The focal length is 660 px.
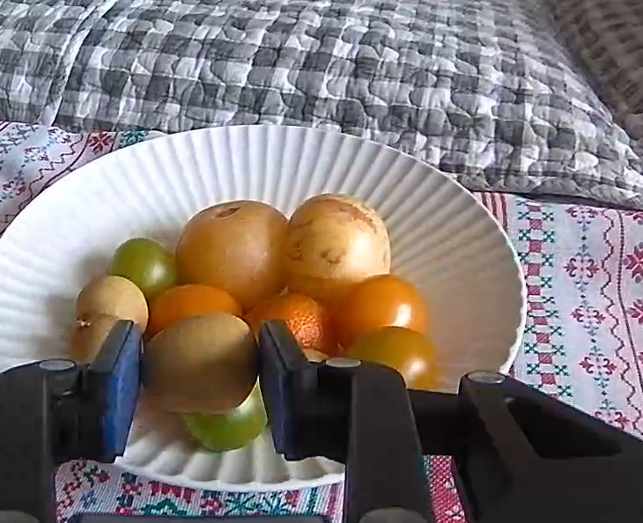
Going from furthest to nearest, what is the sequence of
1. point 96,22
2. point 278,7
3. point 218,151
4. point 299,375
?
point 278,7 → point 96,22 → point 218,151 → point 299,375

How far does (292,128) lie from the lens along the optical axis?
33.5cm

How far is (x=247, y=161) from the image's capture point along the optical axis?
1.072 ft

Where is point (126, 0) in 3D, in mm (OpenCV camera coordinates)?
(-139, -190, 437)

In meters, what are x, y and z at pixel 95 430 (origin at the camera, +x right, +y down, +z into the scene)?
(-0.035, 0.027, 0.097)

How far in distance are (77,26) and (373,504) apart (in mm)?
411

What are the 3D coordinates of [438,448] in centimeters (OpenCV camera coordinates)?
(1.8, 2.9, 9.7)

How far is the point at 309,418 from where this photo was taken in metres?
0.103

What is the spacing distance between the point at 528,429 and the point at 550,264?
238 millimetres

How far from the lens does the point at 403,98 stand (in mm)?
369

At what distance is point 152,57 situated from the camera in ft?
1.288

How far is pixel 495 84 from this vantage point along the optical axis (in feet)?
1.236

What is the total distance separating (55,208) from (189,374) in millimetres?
176

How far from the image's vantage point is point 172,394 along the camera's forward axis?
13.9cm

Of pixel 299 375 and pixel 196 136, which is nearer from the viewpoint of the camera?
pixel 299 375

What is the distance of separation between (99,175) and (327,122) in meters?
0.136

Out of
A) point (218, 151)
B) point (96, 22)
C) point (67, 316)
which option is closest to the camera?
point (67, 316)

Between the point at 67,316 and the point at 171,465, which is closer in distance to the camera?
the point at 171,465

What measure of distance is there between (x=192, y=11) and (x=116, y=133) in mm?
110

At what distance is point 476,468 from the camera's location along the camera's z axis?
0.278 ft

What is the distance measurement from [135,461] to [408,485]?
12.9 centimetres

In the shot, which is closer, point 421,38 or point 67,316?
point 67,316

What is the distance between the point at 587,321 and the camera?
287mm
